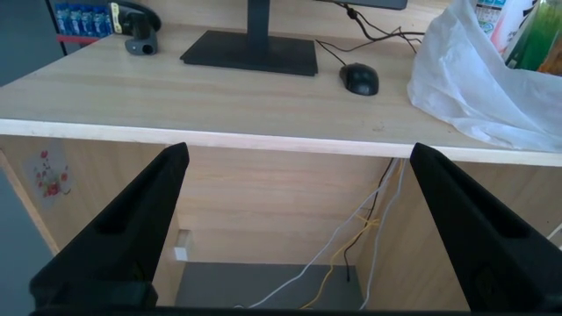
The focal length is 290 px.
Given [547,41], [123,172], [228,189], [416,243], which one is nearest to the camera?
[547,41]

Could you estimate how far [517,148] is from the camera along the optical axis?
33.4 cm

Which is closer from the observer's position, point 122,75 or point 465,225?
point 465,225

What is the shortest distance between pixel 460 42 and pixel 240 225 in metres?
0.916

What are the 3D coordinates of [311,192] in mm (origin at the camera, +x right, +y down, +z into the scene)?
(105, 102, 997)

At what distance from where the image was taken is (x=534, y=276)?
0.222 feet

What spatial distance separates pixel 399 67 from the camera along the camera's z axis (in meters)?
0.559

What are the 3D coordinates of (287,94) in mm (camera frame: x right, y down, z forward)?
(9, -98, 406)

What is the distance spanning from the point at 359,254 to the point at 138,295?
1.208 m

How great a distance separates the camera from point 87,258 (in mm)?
70

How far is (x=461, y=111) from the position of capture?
1.200 ft

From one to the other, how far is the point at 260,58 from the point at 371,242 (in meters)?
0.835

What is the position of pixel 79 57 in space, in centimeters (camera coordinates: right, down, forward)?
(-32.1, -16.9, 45.0)

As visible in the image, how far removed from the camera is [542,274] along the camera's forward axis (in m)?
0.069

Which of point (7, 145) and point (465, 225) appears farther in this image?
point (7, 145)

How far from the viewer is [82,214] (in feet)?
1.673

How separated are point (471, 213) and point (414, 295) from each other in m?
0.871

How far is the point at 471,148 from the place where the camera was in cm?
32.9

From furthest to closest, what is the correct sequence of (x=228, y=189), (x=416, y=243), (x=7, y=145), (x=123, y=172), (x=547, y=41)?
(x=228, y=189)
(x=416, y=243)
(x=123, y=172)
(x=547, y=41)
(x=7, y=145)

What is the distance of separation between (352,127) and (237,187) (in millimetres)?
685

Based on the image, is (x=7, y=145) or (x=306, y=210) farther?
(x=306, y=210)

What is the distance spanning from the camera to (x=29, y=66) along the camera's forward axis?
187.5 cm

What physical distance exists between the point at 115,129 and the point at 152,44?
0.247m
